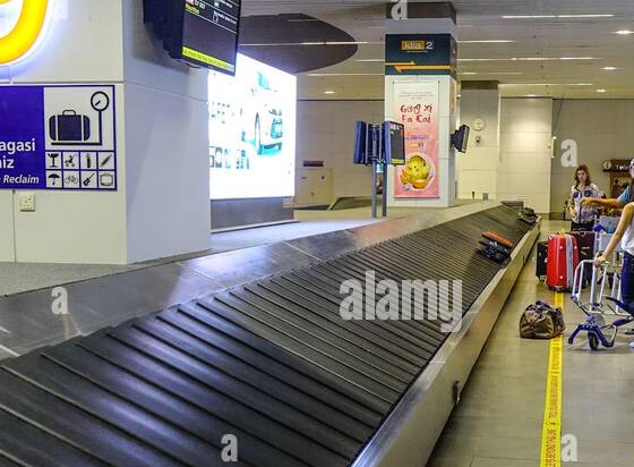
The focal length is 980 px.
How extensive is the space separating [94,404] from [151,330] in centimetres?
97

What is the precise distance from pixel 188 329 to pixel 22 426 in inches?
65.9

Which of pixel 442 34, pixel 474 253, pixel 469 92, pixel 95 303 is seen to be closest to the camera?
pixel 95 303

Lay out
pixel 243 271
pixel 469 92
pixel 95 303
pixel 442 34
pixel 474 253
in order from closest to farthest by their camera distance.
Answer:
pixel 95 303 < pixel 243 271 < pixel 474 253 < pixel 442 34 < pixel 469 92

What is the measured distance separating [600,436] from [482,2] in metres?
14.1

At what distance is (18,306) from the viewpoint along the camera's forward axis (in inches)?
161

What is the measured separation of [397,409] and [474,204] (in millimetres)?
21572

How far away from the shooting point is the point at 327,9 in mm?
20613

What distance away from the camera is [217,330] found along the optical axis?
473cm

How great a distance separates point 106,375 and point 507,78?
30162 millimetres

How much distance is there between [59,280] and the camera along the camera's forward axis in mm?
5542

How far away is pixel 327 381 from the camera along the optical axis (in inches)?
192

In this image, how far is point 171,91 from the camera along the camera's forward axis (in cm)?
766

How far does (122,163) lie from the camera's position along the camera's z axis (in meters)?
6.82

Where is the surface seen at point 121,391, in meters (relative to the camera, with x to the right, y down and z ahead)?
(-0.69, 0.57, 3.50)

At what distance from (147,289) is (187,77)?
340 cm

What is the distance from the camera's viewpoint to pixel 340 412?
4529mm

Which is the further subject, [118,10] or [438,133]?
[438,133]

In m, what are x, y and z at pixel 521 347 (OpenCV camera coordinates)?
(2.16, 1.19, 10.10)

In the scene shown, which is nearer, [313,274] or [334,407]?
[334,407]

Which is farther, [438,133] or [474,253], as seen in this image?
[438,133]

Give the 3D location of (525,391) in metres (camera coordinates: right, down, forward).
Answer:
(1.71, 1.29, 7.80)

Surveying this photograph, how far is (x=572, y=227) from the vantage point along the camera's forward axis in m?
14.9
